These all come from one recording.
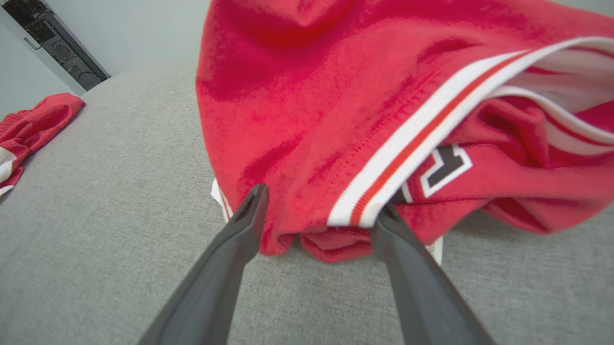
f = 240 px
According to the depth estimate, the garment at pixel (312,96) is 4.7 in from the camera.
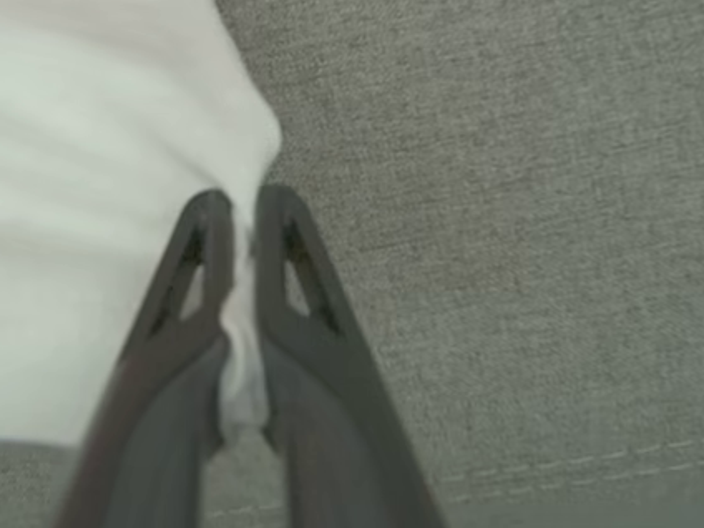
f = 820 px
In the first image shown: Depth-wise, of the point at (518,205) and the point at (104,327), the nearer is the point at (518,205).
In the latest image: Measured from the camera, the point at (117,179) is 5.2 in away.
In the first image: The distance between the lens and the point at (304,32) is 4.5 in.
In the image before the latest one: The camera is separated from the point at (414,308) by 2.4 in.
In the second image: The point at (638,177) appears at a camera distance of 6.3 in.
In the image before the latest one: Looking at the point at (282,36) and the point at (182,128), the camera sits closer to the point at (282,36).
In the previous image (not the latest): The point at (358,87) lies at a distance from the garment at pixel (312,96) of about 1.2 in.
